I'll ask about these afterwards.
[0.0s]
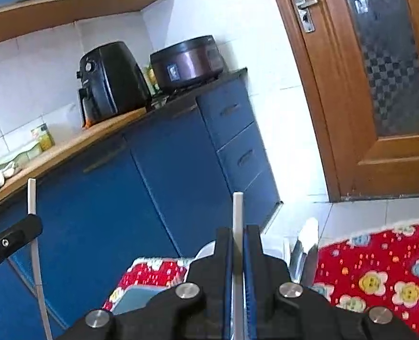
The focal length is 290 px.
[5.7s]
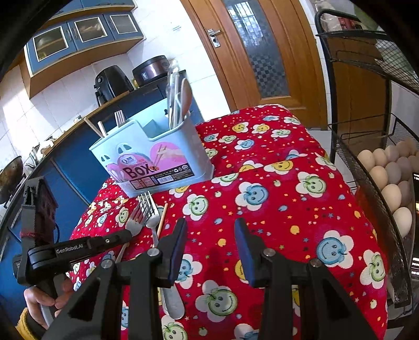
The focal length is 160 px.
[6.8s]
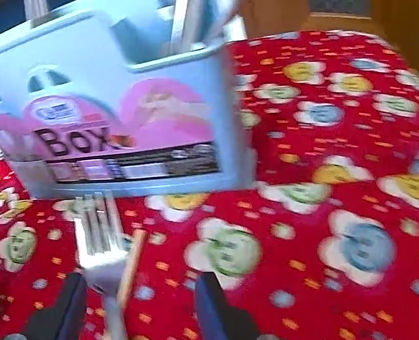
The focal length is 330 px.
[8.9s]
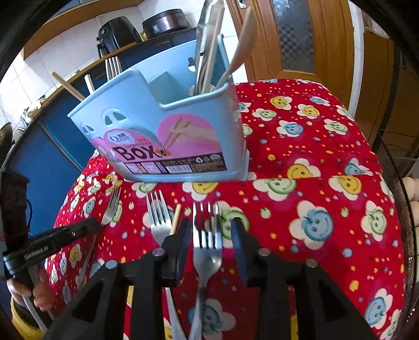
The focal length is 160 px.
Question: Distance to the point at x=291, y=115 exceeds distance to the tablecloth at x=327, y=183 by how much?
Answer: 9.0 cm

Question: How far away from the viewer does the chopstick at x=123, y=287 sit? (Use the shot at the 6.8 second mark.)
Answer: 17.0 cm

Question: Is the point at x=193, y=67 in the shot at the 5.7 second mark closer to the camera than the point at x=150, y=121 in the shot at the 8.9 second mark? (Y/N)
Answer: N

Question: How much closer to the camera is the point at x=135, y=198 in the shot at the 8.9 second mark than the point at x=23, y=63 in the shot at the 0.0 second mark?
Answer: 82.6 cm

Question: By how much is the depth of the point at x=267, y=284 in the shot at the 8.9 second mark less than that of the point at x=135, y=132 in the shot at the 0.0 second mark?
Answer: 81.4 cm

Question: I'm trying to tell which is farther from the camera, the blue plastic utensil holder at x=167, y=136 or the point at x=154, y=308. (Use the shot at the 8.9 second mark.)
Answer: The blue plastic utensil holder at x=167, y=136

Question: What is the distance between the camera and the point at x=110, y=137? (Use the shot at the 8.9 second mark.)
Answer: 13.2 cm

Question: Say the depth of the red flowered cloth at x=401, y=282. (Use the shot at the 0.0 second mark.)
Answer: 29.4 cm

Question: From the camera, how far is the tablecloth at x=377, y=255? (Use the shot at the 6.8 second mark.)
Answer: 15.1 cm

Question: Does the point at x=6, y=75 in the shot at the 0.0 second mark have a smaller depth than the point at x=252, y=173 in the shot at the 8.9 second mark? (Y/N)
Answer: N

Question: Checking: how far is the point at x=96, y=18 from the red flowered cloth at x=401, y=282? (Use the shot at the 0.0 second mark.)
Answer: 158.2 cm

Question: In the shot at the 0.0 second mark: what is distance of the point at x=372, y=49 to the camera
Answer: 100.9 cm

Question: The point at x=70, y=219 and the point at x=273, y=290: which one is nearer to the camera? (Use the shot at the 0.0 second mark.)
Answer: The point at x=273, y=290

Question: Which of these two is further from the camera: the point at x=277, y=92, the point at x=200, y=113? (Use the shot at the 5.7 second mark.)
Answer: The point at x=200, y=113

